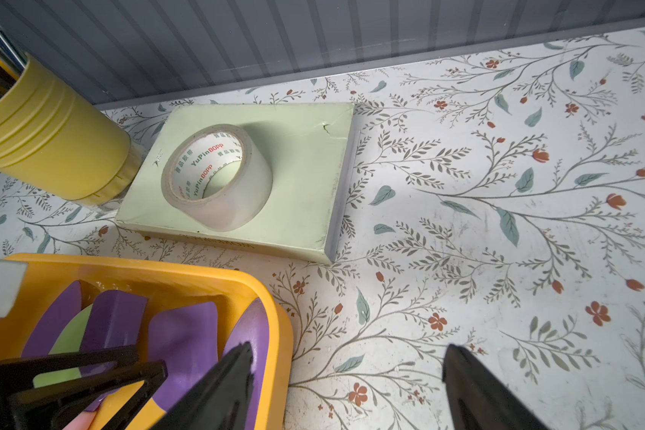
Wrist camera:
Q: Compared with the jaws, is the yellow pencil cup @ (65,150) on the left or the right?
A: left
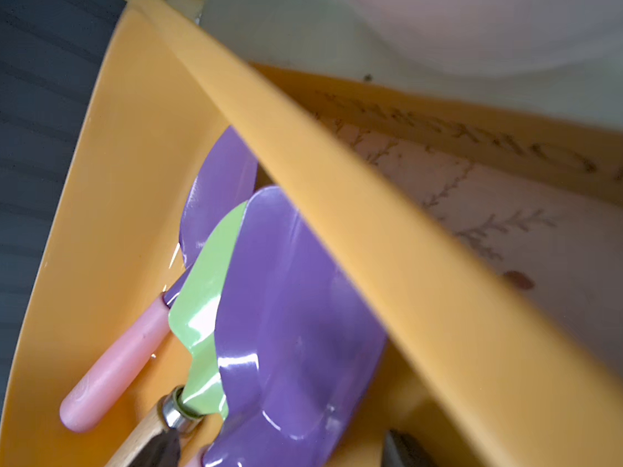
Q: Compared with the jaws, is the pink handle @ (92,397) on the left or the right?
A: left
